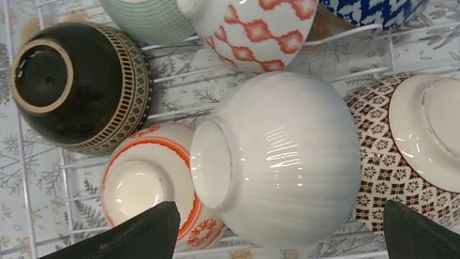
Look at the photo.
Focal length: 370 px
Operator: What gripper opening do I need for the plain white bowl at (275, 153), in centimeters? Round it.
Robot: 10
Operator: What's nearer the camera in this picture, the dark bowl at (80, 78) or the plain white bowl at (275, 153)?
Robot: plain white bowl
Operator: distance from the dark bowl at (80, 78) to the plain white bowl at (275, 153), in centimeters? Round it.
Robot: 17
